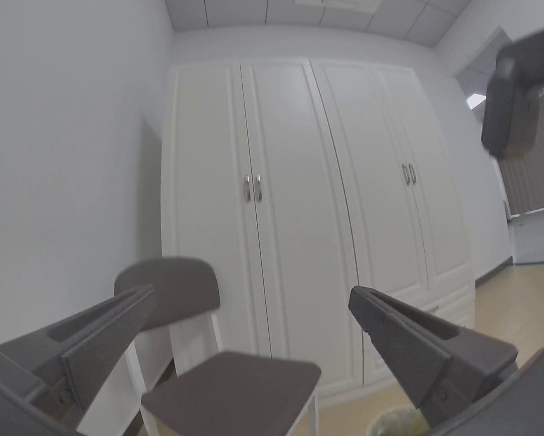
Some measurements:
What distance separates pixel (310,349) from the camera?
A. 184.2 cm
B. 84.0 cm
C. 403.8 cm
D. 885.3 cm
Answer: B
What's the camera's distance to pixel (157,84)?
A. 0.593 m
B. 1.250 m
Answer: B
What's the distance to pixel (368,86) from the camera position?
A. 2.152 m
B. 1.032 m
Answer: B
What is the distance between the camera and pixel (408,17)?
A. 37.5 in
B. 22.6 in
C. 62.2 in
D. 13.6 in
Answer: C
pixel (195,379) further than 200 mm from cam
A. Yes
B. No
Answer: A
